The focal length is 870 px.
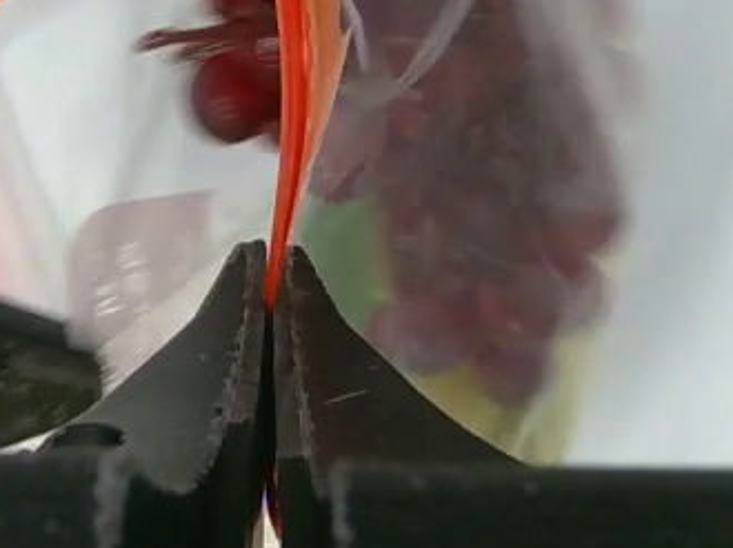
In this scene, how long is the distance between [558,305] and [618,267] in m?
0.031

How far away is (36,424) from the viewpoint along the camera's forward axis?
14.7 cm

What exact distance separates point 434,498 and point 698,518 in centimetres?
1.2

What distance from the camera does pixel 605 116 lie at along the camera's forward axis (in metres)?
0.376

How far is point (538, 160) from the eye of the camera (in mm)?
384

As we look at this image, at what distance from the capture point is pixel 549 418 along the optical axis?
1.276 ft

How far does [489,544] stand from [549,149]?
1.182 feet

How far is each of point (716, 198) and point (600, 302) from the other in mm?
65

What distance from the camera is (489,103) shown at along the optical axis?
1.275 feet

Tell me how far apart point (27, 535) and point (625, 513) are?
0.027 meters

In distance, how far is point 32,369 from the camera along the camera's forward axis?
13.9 cm

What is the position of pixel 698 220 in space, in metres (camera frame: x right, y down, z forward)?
(0.140, -0.024, 0.368)

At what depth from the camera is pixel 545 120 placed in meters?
0.383

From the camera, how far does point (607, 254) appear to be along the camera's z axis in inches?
14.92

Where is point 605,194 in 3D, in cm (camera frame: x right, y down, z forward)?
(10.4, -3.6, 37.8)

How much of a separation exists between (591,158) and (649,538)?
1.169ft

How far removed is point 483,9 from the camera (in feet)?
1.272

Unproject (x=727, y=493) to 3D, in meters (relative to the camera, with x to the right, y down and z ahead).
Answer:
(0.016, 0.010, 0.040)
